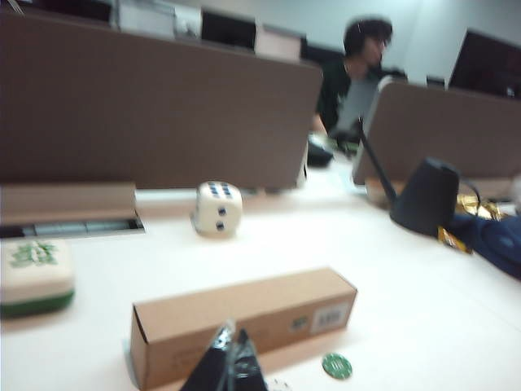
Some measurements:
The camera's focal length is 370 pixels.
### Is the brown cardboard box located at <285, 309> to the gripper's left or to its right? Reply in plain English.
From what I can see, right.

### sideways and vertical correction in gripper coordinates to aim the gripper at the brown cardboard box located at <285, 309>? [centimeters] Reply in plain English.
The gripper should go 2.9 centimetres to the right and 26.1 centimetres down.

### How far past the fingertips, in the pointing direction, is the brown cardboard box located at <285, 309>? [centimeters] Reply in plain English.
That'd be 26.4 centimetres.

